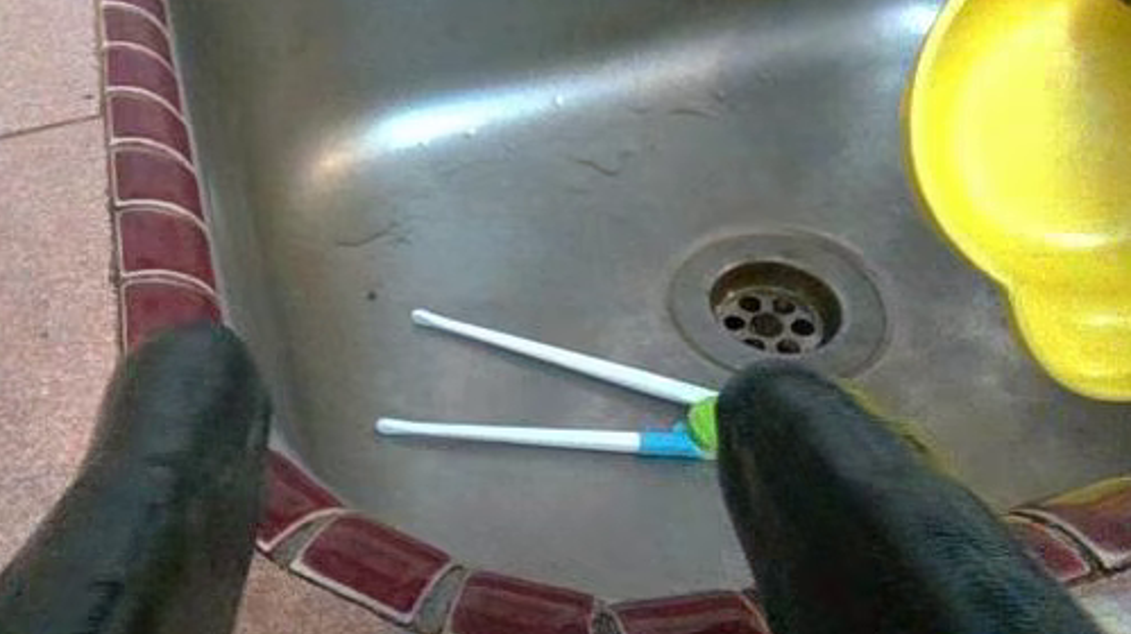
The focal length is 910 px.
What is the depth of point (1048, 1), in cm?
24.0
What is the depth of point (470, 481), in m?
0.313
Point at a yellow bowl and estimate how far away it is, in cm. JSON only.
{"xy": [1030, 96], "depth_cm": 24.9}
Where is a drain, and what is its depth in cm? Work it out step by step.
Position in the image: (774, 293)
Edges: (672, 294), (882, 307)
Span in pixels = √((882 - 672)² + (307 - 294)²) = 210 px
Physical span ≈ 8.5 cm
Depth = focal length · physical span / span in pixels = 910 · 8.5 / 210 = 36.8 cm
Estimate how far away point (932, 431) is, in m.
0.331
